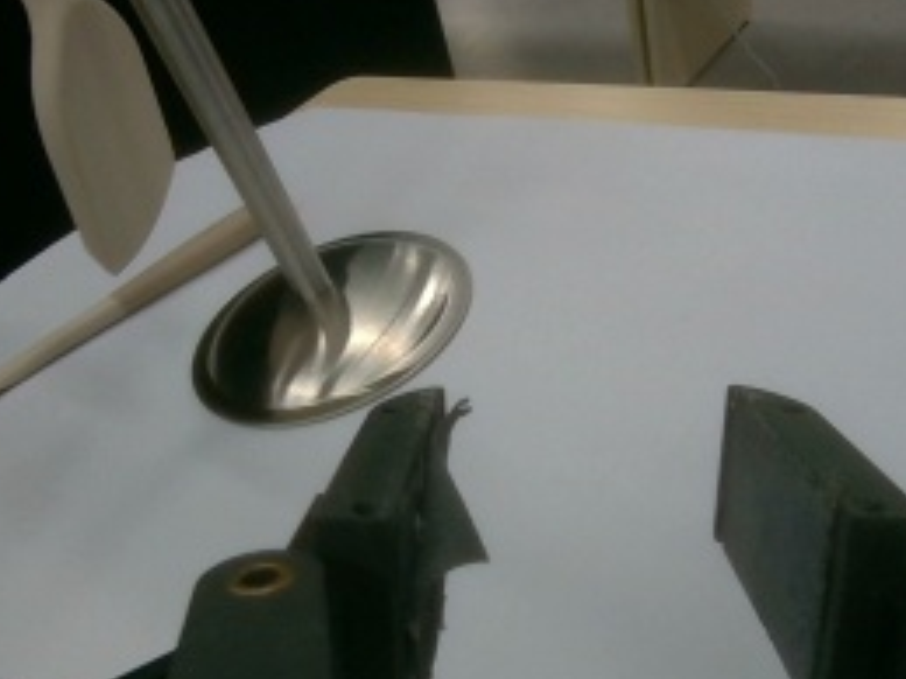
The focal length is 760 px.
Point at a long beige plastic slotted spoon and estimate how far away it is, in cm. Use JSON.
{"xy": [99, 113], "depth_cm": 30.7}
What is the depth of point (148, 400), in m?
0.375
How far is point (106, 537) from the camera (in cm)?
31.4
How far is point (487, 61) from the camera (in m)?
2.297
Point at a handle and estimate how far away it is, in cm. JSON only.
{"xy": [232, 232], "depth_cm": 46.3}
